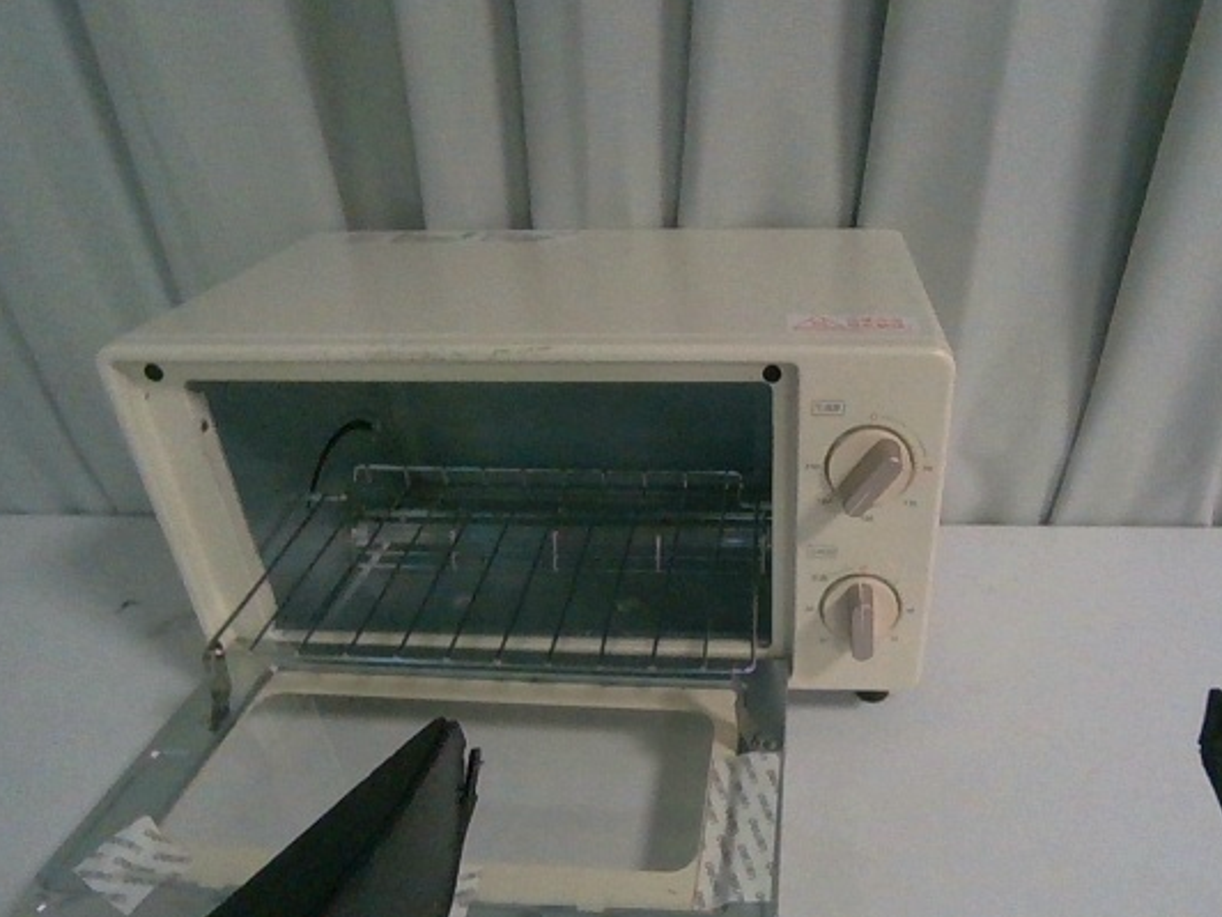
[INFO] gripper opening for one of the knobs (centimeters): 3.5
